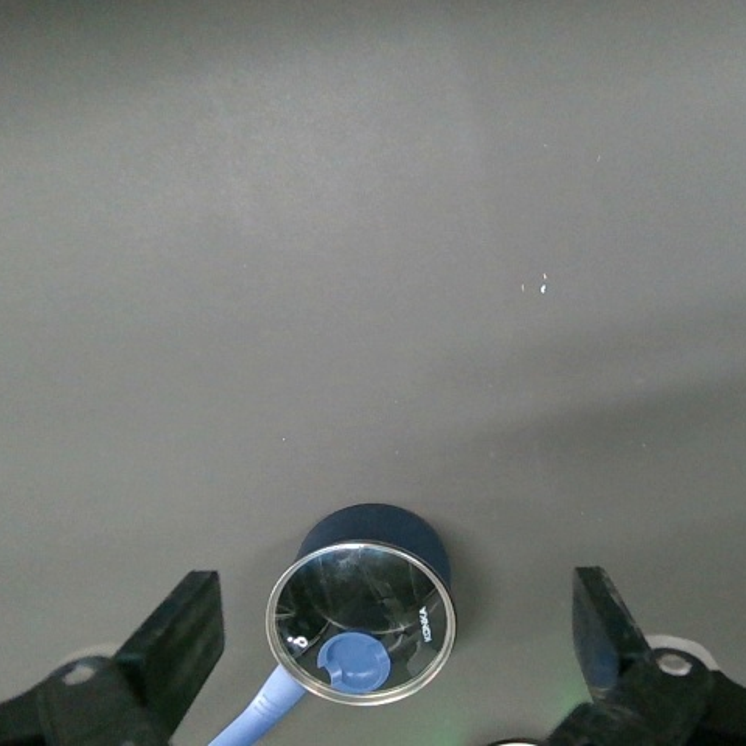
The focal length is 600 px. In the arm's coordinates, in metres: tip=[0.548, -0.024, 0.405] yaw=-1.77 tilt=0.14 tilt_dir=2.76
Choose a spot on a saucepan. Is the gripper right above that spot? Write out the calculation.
Saucepan: pixel (370, 608)
Spot straight below the gripper: (436, 349)
Error right in the picture ≈ -0.064 m
Error up in the picture ≈ -0.229 m
Picture right, in the arm's axes = (cos(yaw), sin(yaw)) = (cos(-1.77), sin(-1.77)) = (-0.198, -0.980)
Picture up, in the arm's axes = (-sin(yaw), cos(yaw)) = (0.980, -0.198)
Move = error right × picture right + error up × picture up = -0.064 × (-0.198, -0.980) + (-0.229) × (0.980, -0.198) = (-0.212, 0.108) m
Goal = tip + move = (0.548, -0.024) + (-0.212, 0.108) = (0.336, 0.084) m
Distance to move = √((-0.212)² + 0.108²) = 0.238 m
Lined up (within 0.02 m)? 0.238 ≥ 0.02, so no
